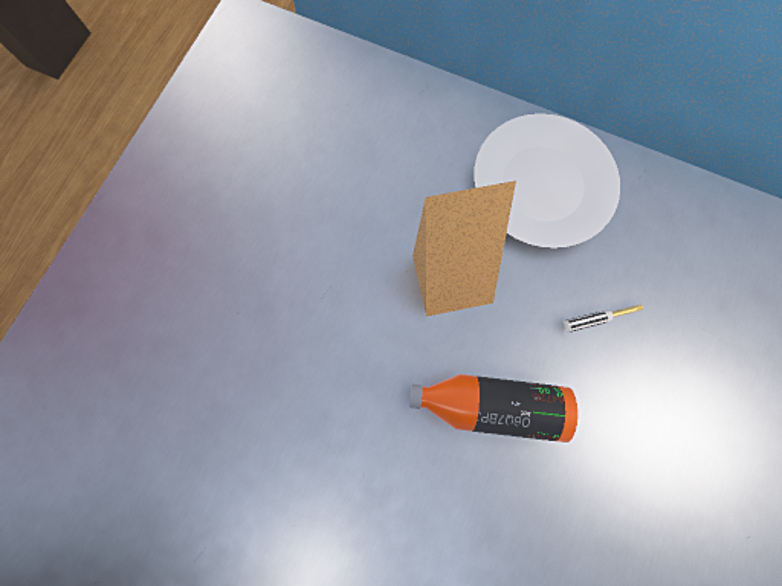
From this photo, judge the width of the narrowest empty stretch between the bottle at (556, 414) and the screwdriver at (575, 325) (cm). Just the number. 8.1
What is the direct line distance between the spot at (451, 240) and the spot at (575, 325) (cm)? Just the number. 23.2
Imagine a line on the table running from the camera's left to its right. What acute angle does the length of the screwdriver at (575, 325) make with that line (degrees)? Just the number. 14
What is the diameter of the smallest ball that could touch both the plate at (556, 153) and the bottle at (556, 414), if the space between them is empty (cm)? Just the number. 19.3
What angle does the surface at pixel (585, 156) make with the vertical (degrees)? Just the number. 70
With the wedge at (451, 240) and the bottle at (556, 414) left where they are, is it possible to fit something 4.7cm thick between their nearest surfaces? yep
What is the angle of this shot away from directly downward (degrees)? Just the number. 13
